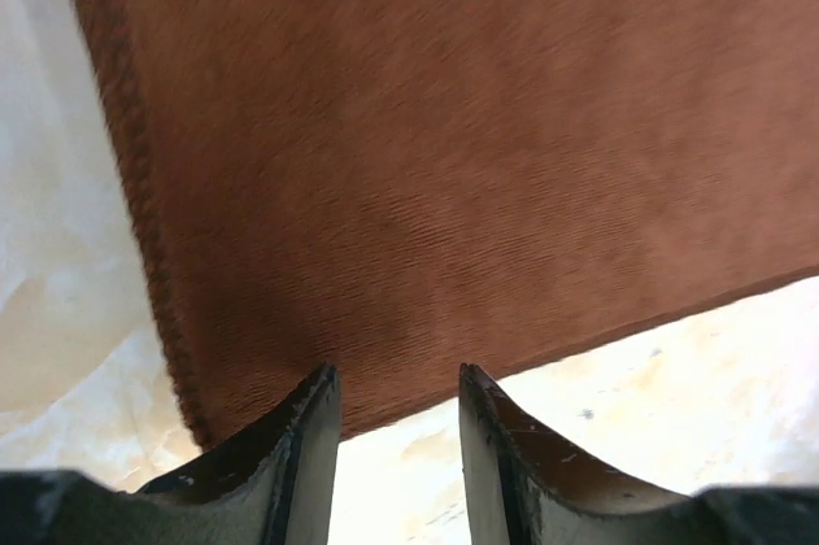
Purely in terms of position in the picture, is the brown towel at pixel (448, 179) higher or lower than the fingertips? Higher
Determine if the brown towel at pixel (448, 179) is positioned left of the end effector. No
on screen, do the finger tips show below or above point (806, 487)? Above
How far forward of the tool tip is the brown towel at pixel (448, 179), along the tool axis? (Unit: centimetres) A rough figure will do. 5
